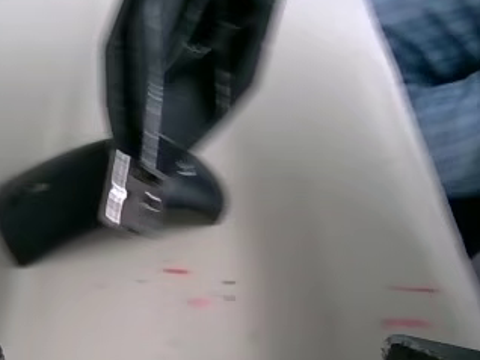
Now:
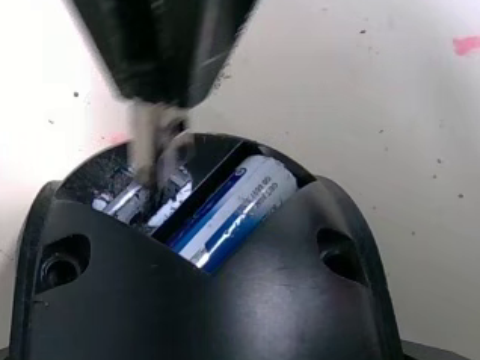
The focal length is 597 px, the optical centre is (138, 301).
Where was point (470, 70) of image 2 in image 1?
hidden
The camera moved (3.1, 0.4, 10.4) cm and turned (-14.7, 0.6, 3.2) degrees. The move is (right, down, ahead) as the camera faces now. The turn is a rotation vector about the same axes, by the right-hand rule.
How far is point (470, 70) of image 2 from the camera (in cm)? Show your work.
Match in image 1: hidden, so can't triangulate
Depth ~ 13.2 cm
